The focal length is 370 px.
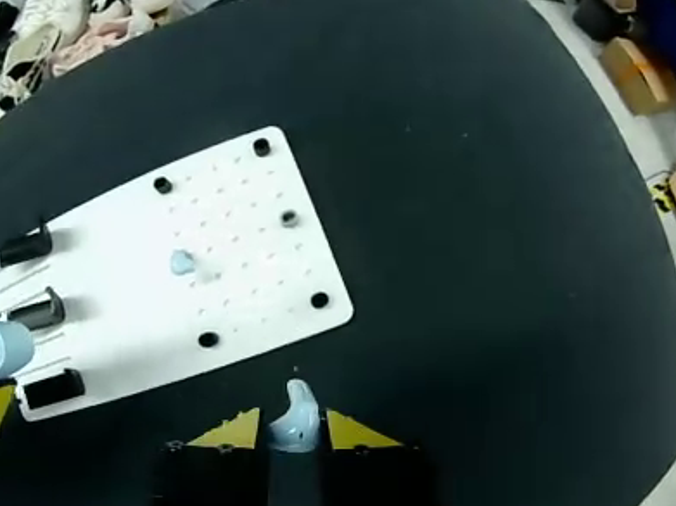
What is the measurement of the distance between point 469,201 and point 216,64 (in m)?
0.25

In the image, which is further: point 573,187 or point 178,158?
point 573,187

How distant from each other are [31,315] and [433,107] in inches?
14.53

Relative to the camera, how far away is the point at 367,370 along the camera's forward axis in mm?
248

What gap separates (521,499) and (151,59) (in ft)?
1.75

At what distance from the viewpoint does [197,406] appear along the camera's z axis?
0.23 metres

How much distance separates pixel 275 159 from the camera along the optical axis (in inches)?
10.47

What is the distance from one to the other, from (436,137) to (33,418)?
0.42 meters

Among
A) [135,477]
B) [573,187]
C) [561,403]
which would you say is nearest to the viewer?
[135,477]

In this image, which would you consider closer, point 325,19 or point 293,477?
point 293,477

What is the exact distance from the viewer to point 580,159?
30.6 centimetres

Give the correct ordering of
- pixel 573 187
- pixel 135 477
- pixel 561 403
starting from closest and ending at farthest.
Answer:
pixel 135 477, pixel 561 403, pixel 573 187

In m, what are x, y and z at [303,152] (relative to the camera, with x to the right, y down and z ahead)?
(-0.026, -0.078, 0.276)

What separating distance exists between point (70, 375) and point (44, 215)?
0.501 feet

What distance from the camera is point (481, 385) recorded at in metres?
0.25

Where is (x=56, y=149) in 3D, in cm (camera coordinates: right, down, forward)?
(-26.4, -10.6, 26.2)

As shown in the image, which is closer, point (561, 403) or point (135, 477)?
point (135, 477)

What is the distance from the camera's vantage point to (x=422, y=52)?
0.31 metres

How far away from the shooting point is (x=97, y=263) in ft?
0.78

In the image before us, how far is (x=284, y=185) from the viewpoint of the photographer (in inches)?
10.32

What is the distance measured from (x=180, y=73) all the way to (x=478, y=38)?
1.003 ft

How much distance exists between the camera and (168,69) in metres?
0.29

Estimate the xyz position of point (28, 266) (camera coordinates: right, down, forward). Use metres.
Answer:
(-0.263, 0.008, 0.230)
